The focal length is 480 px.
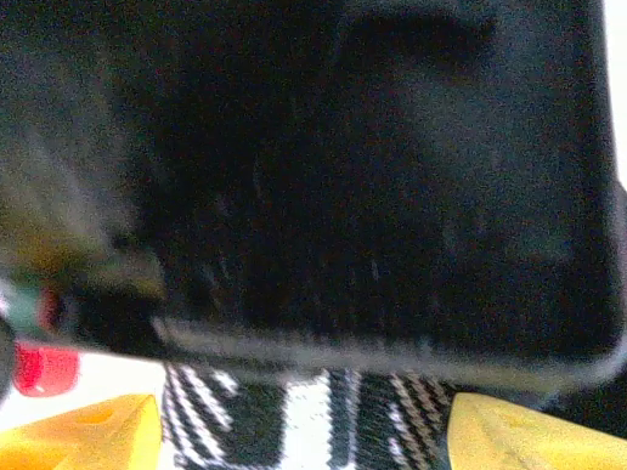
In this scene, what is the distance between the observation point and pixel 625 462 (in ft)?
0.21

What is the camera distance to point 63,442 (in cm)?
6.4

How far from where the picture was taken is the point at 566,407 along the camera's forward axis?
0.354 ft

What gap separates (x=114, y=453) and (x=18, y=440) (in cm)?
1.3

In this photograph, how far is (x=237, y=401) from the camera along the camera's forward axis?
11.5 cm

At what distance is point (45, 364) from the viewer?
179 millimetres

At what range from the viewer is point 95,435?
6.7cm

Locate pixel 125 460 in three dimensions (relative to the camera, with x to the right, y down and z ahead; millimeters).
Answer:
(-28, 34, 70)

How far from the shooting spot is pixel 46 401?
195 mm

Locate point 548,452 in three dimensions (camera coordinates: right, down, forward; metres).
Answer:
(0.034, 0.032, 0.069)

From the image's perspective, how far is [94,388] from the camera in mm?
185

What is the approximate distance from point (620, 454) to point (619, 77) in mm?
99

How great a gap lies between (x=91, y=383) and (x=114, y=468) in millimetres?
136
